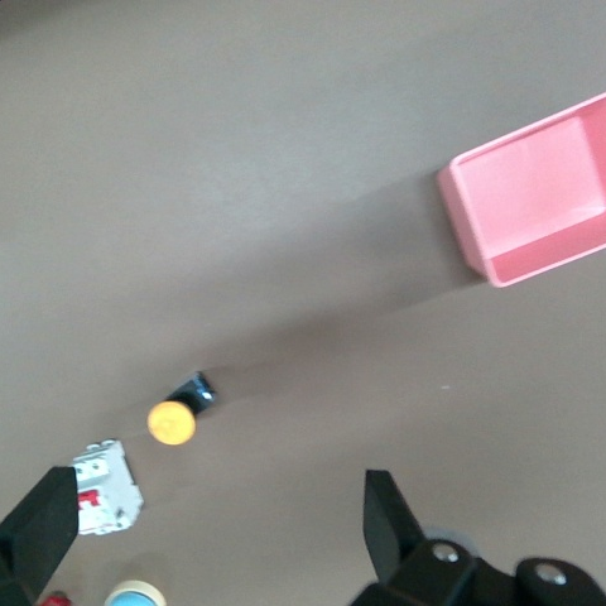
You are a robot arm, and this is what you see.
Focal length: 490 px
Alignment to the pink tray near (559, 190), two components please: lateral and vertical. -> 282mm to the right and 130mm up
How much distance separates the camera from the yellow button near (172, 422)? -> 412mm
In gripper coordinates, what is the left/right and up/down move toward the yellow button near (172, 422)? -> 59mm to the left and 68mm down
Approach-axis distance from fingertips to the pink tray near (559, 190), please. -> 282mm
